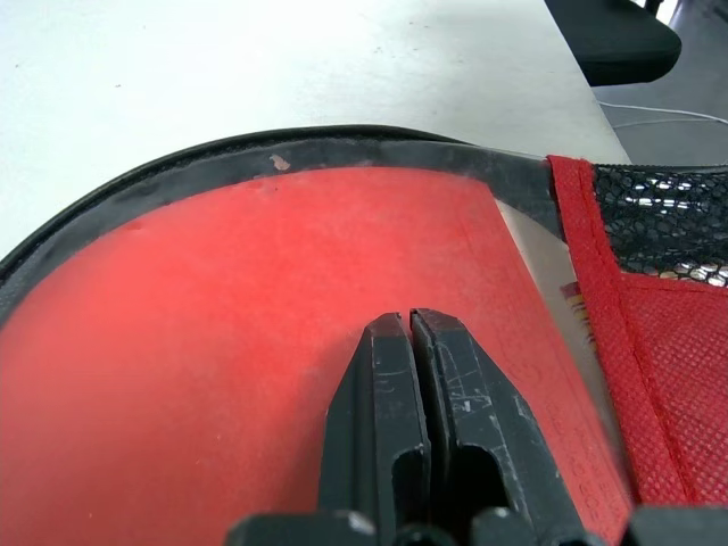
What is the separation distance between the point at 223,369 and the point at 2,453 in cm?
4.8

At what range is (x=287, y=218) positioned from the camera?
0.438 ft

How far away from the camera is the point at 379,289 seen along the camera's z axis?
0.380 ft

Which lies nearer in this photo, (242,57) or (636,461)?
(636,461)

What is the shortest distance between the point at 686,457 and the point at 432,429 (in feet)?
0.184

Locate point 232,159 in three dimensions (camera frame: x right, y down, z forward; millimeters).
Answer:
(-43, -39, 149)

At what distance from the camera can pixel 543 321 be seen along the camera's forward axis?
0.110m

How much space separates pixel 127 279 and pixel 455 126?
142mm

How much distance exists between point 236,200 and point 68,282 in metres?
0.051

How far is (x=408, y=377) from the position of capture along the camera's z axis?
7.0 centimetres

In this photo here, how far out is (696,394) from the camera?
0.092 m

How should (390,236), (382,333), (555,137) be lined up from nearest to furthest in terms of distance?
(382,333), (390,236), (555,137)

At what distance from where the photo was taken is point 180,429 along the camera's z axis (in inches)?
3.67

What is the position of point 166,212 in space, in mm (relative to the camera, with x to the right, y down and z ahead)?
(-60, -19, 137)

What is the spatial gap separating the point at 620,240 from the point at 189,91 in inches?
7.77

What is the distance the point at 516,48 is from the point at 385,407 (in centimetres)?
24.2

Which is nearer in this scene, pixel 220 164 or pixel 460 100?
pixel 220 164

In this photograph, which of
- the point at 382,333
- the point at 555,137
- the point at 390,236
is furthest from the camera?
the point at 555,137

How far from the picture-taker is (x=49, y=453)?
92 millimetres

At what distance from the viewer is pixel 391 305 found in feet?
0.369

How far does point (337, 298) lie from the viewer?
4.49 inches

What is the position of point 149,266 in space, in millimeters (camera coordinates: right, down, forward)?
(-58, -2, 122)

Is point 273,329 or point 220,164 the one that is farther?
point 220,164
